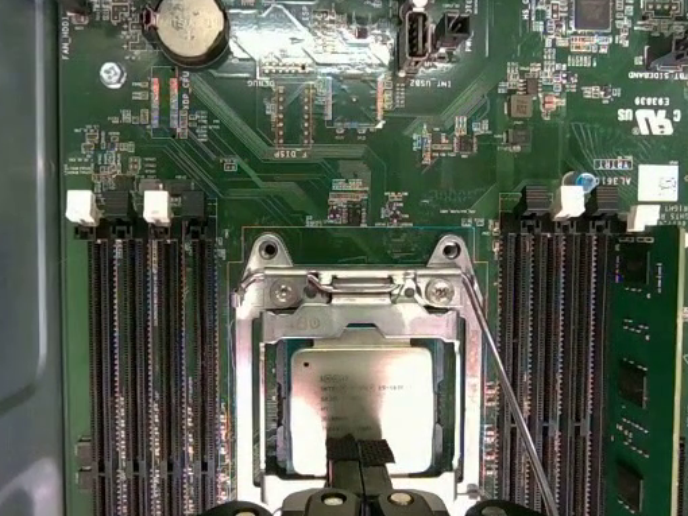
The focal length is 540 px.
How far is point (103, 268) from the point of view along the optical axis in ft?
0.51

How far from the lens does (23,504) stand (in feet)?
0.48

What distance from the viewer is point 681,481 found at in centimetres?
17.5

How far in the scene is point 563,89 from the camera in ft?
0.55

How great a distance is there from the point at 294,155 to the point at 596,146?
9.4 centimetres

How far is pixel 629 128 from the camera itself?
0.17 meters

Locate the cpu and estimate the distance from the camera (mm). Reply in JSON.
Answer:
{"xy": [360, 387], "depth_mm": 158}

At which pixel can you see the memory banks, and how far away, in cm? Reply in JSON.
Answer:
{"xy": [556, 368], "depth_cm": 16.7}

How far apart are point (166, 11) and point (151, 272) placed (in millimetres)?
76

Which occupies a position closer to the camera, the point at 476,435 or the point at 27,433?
the point at 27,433

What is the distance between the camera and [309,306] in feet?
0.52

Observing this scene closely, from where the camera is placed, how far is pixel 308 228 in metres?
0.16

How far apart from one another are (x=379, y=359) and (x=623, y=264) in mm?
77

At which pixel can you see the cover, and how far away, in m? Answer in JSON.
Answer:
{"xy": [360, 324], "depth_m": 0.158}

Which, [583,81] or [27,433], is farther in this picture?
[583,81]

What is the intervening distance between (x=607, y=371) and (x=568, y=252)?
0.126 ft

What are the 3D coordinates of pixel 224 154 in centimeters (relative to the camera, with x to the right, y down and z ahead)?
(-3.6, -3.1, 16.0)

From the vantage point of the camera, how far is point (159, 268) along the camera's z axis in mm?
157

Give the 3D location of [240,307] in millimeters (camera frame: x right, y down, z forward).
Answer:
(-31, 15, 160)
